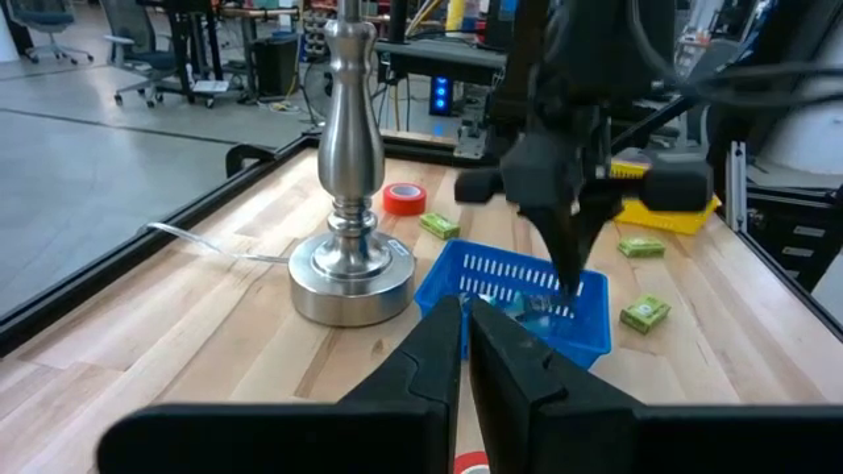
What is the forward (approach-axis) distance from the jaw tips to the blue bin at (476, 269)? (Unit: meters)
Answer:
~0.302 m
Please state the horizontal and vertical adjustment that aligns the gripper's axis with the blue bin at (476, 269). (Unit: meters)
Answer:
0.040 m right and 0.120 m down
